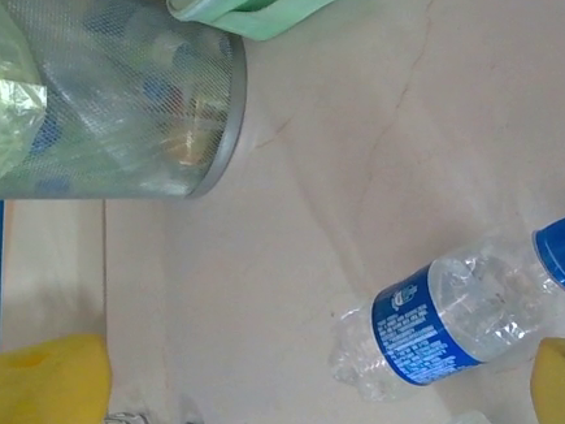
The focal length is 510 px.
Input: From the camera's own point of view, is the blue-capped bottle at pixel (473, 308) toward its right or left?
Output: Right.
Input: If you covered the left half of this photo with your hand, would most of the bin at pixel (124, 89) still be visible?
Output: No.
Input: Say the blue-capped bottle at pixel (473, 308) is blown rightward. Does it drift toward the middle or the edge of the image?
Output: The edge.
